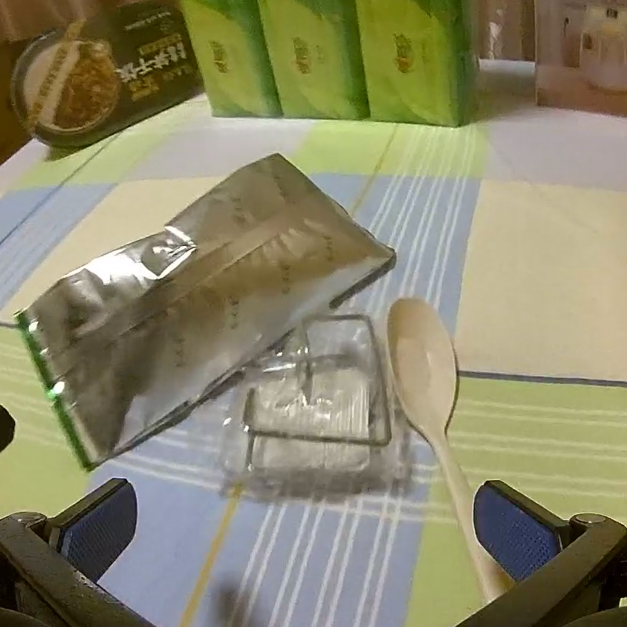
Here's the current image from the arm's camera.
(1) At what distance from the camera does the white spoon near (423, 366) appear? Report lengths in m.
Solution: The depth is 0.246 metres.
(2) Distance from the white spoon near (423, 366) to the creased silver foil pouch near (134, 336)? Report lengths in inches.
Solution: The distance is about 5.1 inches.
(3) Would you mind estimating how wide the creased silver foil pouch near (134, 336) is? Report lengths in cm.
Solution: About 7.2 centimetres across.
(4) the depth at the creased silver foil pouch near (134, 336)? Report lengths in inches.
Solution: 9.4 inches from the camera.
